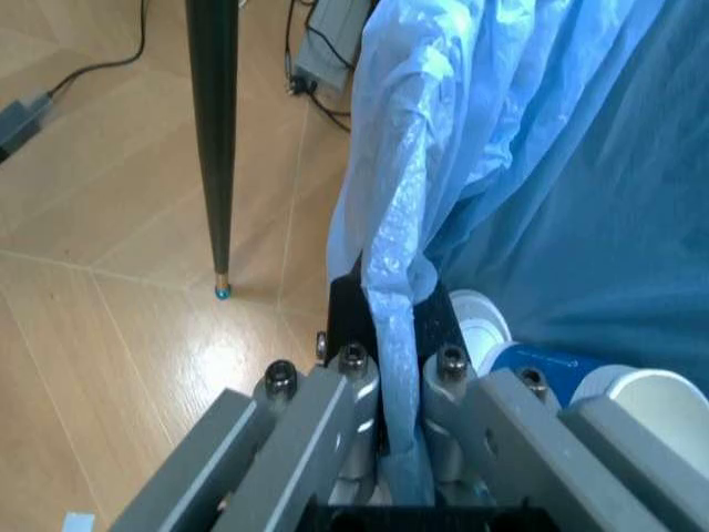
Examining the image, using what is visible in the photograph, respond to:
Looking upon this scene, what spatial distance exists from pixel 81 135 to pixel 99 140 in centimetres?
3.8

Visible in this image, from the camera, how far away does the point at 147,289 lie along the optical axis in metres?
0.760

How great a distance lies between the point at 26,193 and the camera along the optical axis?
2.501 feet

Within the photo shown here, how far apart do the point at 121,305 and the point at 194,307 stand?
14.4cm

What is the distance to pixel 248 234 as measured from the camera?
83.3 centimetres

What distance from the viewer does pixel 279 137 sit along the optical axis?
0.909 meters

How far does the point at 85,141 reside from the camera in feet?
2.671

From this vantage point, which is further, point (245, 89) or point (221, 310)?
point (245, 89)

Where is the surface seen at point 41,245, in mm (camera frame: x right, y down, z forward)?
(-650, -35, 743)

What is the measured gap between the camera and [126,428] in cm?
69.0

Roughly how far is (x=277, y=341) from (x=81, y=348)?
0.382 metres

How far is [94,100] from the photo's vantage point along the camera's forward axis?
0.842 metres

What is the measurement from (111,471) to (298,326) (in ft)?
1.325

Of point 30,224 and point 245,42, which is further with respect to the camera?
point 245,42

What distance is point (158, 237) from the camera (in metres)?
0.791

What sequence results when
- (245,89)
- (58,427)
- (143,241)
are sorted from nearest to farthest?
(58,427) → (143,241) → (245,89)

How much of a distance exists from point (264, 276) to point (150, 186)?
0.303m

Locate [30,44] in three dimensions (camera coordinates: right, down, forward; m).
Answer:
(-0.762, -0.394, 0.845)

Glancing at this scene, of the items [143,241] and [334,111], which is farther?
[334,111]

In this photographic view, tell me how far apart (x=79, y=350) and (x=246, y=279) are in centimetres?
33.6

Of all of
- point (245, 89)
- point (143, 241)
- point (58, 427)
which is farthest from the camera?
point (245, 89)

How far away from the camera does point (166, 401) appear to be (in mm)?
714

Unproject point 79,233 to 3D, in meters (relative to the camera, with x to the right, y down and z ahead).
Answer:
(-0.586, -0.055, 0.762)
